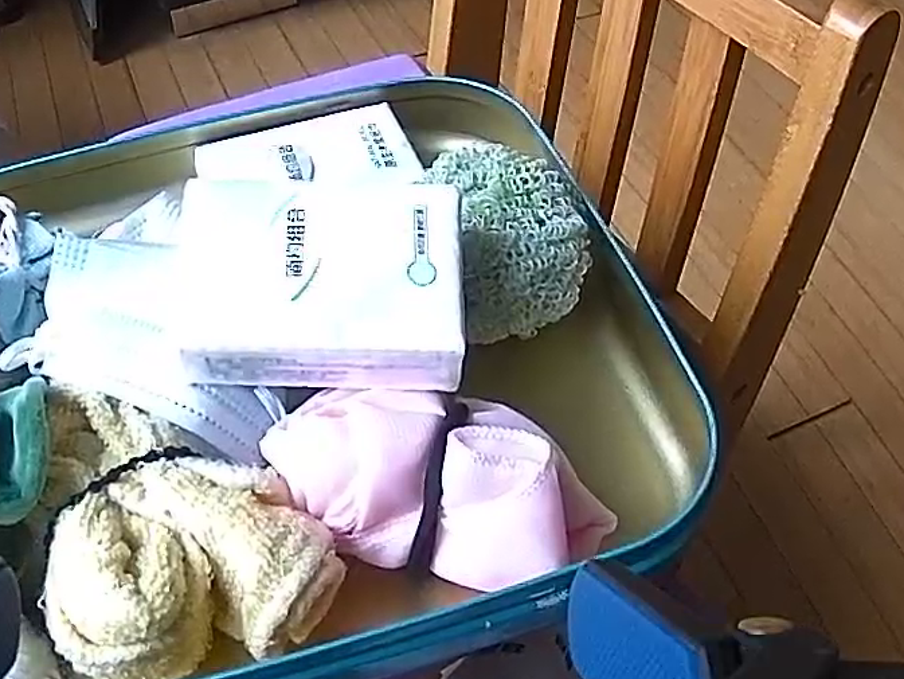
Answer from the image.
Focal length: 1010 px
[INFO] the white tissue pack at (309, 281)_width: 7 cm
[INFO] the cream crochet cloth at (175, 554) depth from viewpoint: 23 cm
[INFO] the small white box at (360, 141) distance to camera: 33 cm
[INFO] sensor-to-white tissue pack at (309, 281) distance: 24 cm
